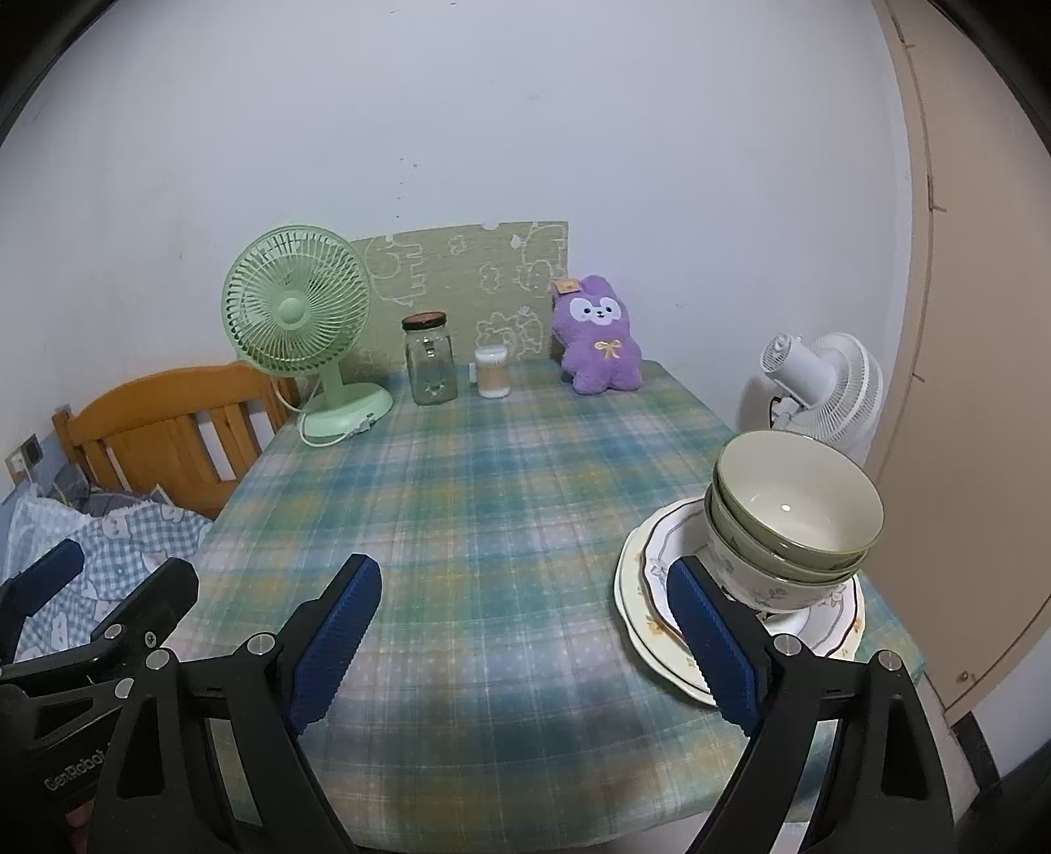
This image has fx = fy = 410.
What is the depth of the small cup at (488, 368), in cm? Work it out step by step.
True size: about 8.5 cm
Opposite edges: (488, 346), (490, 398)
Apparent size = sqrt((490 - 488)^2 + (398 - 346)^2) = 52 px
Distance = focal length * true size / apparent size = 410 * 8.5 / 52 = 67.0 cm
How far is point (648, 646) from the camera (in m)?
0.227
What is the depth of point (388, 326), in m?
0.712
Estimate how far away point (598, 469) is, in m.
0.474
